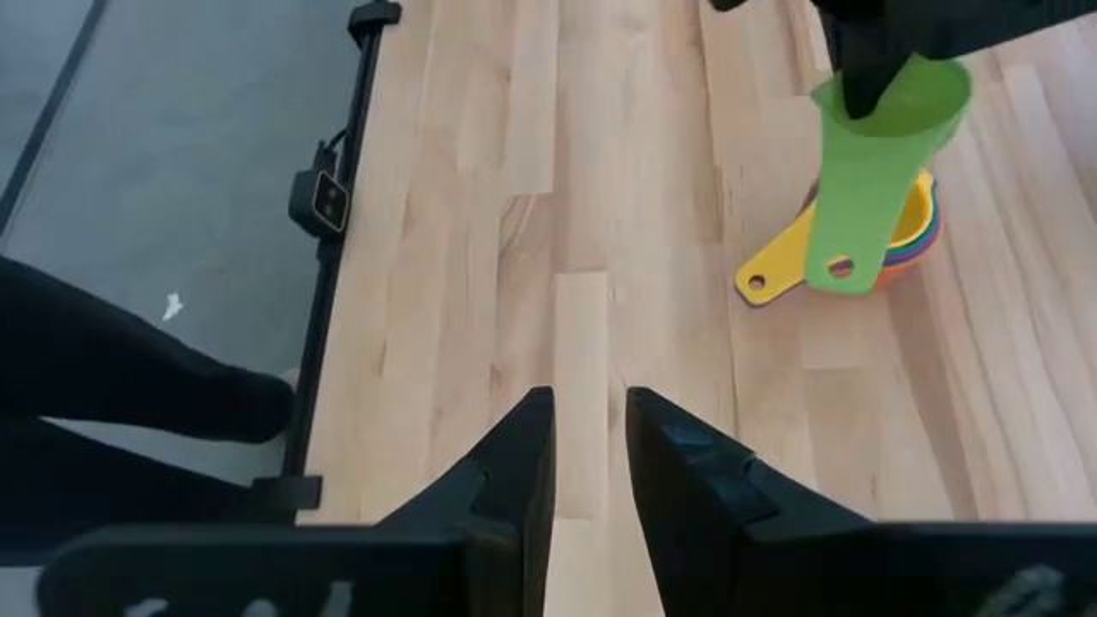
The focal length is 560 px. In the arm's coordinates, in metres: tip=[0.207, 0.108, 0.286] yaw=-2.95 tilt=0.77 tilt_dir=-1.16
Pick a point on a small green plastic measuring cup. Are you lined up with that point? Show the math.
Small green plastic measuring cup: pixel (881, 146)
Where the gripper would land if it went straight down: (649, 502)
Offset right in the image ≈ 0.123 m
Offset up in the image ≈ 0.145 m
Image right, in the arm's axes = (cos(yaw), sin(yaw)) = (cos(-2.95), sin(-2.95)) = (-0.982, -0.190)
Image up, in the arm's axes = (-sin(yaw), cos(yaw)) = (0.190, -0.982)
Move = offset right * image right + offset up * image up = 0.123 * (-0.982, -0.190) + 0.145 * (0.190, -0.982) = (-0.093, -0.166) m
New position = tip + move = (0.207, 0.108) + (-0.093, -0.166) = (0.114, -0.058) m
Distance to move = sqrt((-0.093)^2 + (-0.166)^2) = 0.190 m
Lined up (within 0.02 m)? 0.190 >= 0.02, so no
